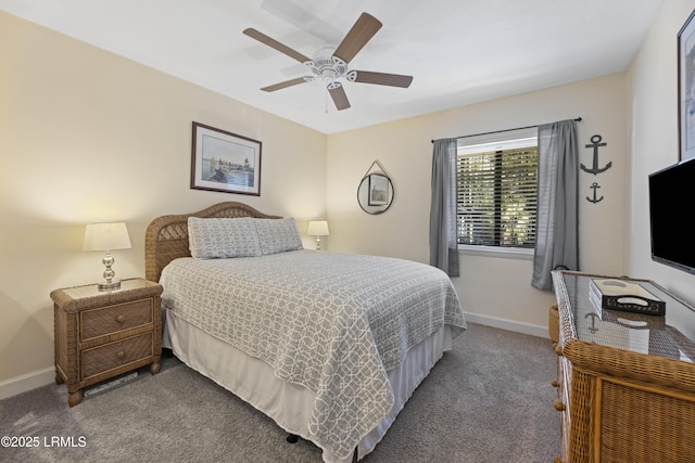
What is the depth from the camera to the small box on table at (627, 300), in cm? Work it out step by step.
Edges: (590, 293), (665, 302)
Physical size across the view ≈ 32.3 cm
Size in pixels = sqrt((665 - 590)^2 + (302 - 293)^2) = 76 px
Focal length ≈ 290 px
Depth = focal length * physical size / size in pixels = 290 * 32.3 / 76 = 123.2 cm
